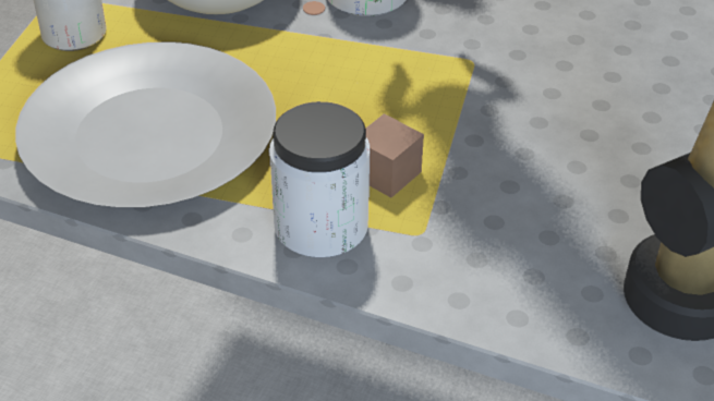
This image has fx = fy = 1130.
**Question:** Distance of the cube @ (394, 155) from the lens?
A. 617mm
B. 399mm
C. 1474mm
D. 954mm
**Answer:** D. 954mm

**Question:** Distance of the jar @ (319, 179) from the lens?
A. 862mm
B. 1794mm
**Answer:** A. 862mm

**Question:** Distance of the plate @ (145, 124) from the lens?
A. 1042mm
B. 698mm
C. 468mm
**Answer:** A. 1042mm

